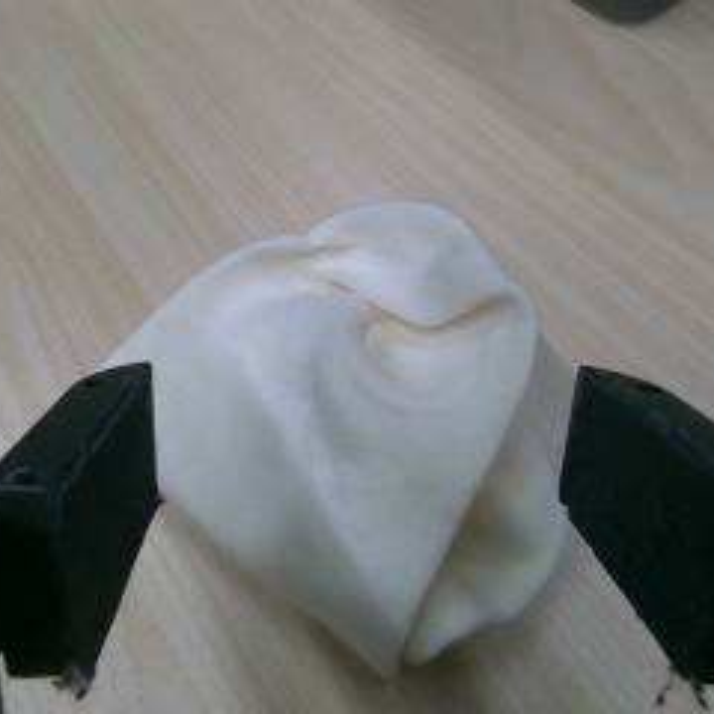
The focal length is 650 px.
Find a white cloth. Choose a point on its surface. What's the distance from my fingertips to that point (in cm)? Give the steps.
Where the fingertips would meet: pixel (347, 394), depth ≈ 11.2 cm
White cloth: pixel (337, 349), depth ≈ 13.0 cm
Ahead = object depth - fingertip depth = 13.0 - 11.2 = 1.8 cm
Right of the fingertips ≈ -0.1 cm
Down from the fingertips ≈ -0.8 cm
Straight-line distance = √(ahead² + right² + down²) = √(1.8² + (-0.1)² + (-0.8)²) = 2.0 cm
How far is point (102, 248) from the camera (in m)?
0.175
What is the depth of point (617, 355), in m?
0.149
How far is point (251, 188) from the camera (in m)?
0.180
